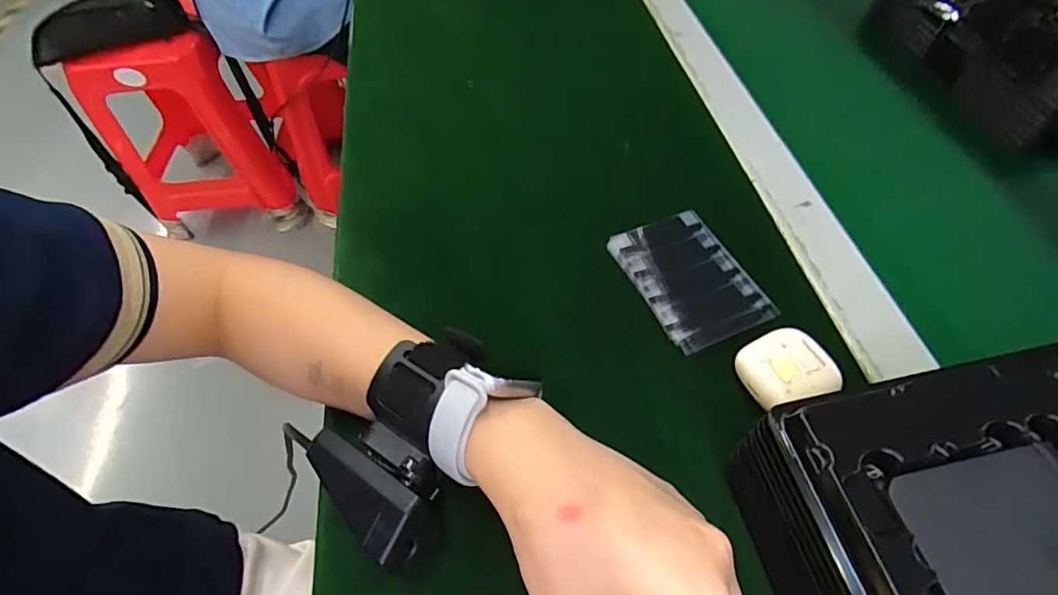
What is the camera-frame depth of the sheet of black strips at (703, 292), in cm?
33.1
